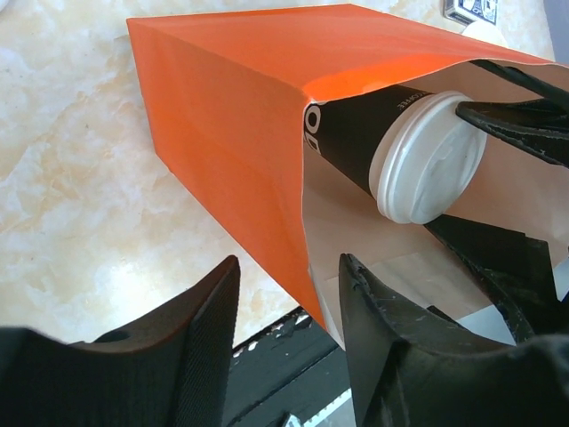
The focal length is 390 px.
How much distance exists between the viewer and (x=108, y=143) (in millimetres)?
331

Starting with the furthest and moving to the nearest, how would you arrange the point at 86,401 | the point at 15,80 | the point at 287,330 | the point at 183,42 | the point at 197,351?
1. the point at 287,330
2. the point at 15,80
3. the point at 183,42
4. the point at 197,351
5. the point at 86,401

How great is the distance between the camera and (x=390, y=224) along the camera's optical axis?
274 mm

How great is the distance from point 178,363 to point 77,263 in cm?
30.0

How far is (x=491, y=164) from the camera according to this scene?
26.5 cm

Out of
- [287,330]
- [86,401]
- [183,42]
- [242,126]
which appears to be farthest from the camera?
[287,330]

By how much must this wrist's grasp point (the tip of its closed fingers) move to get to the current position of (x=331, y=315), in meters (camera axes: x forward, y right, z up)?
(0.014, 0.018, -0.024)

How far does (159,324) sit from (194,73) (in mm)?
150

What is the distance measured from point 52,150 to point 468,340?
33.7 cm

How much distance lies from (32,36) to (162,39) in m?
0.152

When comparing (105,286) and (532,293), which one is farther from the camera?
(105,286)

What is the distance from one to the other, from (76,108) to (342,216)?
236 millimetres

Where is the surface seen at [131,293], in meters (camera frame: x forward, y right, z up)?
(0.342, -0.136, -0.071)

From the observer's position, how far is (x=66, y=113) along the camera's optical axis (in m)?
0.315

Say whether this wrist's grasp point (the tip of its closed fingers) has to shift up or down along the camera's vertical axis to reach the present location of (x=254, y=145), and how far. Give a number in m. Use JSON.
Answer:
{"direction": "up", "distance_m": 0.047}

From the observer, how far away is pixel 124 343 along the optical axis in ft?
0.218

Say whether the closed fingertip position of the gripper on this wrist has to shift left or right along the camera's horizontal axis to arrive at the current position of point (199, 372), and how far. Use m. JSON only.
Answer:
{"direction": "left", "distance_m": 0.020}

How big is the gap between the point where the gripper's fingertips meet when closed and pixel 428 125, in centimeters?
12.3

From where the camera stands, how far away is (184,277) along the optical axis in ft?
1.192

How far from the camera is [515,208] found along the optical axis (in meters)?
0.252

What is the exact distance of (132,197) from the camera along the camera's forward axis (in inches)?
13.40

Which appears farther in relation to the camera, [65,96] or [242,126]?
[65,96]

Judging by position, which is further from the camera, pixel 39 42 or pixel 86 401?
pixel 39 42

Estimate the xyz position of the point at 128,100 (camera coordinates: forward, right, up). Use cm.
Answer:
(33.7, -13.7, 9.9)

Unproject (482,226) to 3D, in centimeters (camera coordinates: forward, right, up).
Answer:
(25.3, 13.2, -0.9)

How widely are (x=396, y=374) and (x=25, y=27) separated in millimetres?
367

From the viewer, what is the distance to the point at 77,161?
320 mm
